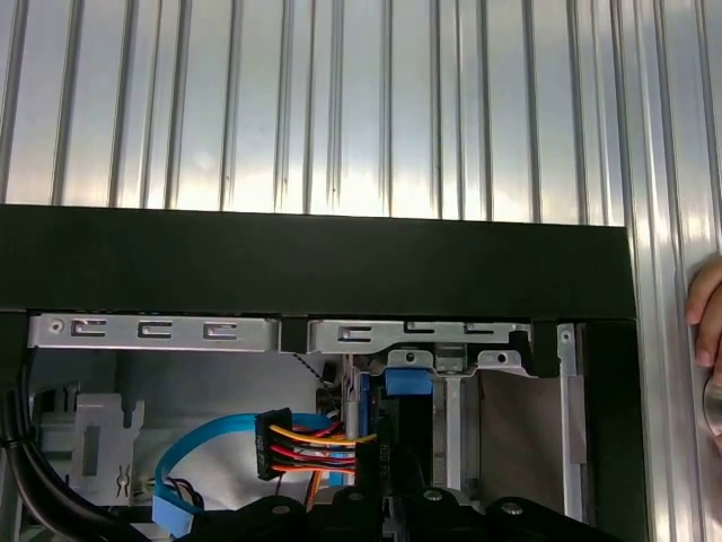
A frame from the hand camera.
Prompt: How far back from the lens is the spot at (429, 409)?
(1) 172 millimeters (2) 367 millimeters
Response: 1

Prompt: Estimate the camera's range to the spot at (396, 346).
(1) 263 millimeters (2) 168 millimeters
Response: 2

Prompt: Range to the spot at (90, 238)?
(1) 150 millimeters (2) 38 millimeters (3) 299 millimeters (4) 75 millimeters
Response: 1

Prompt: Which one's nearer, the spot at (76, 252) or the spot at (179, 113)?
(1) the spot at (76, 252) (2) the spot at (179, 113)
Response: 1

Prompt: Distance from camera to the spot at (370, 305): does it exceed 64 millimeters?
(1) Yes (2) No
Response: 1

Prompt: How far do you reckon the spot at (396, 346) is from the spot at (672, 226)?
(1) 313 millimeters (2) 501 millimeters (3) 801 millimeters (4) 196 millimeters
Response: 1

